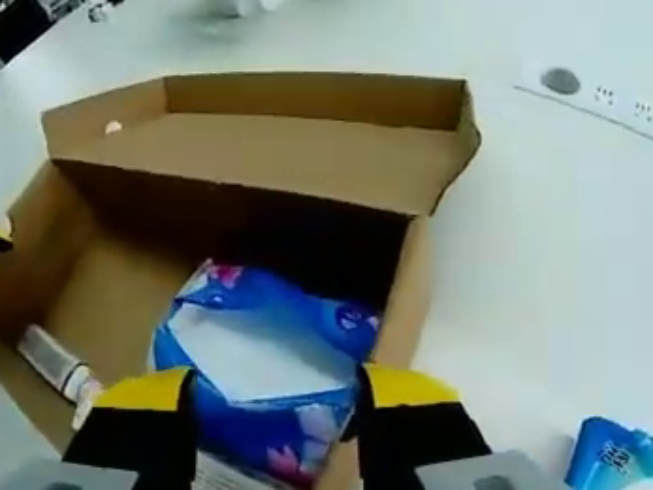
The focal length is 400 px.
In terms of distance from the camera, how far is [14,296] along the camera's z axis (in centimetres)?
24.8

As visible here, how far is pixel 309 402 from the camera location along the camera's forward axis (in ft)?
0.50

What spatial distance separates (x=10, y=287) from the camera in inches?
9.60

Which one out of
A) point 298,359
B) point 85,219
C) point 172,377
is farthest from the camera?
point 85,219

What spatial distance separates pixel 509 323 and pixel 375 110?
0.18 m

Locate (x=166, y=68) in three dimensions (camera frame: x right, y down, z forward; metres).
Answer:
(-0.225, -0.249, 0.493)

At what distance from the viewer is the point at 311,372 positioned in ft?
0.55

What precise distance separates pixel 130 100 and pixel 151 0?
685 millimetres

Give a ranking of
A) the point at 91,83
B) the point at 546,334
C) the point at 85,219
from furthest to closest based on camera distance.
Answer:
1. the point at 91,83
2. the point at 85,219
3. the point at 546,334

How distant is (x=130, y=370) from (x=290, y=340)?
13.7cm

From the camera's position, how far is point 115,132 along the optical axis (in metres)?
0.31

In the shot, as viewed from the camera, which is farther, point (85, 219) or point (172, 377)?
point (85, 219)

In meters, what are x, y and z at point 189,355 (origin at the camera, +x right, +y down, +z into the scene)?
(-0.066, 0.055, 0.182)

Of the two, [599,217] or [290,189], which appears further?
[599,217]

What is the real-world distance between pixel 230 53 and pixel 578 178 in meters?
0.43

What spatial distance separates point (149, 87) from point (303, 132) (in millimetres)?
182

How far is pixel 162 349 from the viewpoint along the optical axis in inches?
7.47

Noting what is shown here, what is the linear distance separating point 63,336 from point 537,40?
0.53 m

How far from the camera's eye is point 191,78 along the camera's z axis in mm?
340

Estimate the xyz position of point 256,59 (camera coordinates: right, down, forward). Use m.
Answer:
(-0.080, -0.222, 0.436)

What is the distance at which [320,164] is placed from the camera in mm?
215

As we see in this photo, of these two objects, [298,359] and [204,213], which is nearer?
[298,359]

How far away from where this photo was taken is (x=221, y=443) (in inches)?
6.39
